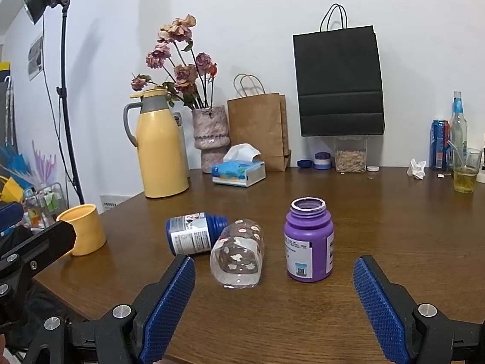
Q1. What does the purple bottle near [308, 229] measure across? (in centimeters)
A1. 5.8

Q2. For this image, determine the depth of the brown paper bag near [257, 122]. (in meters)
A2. 0.875

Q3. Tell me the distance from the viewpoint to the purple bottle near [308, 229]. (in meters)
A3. 0.303

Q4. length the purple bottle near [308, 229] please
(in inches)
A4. 4.2

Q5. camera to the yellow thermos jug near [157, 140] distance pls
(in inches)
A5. 26.1

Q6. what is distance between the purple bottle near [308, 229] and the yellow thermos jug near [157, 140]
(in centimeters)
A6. 53.7

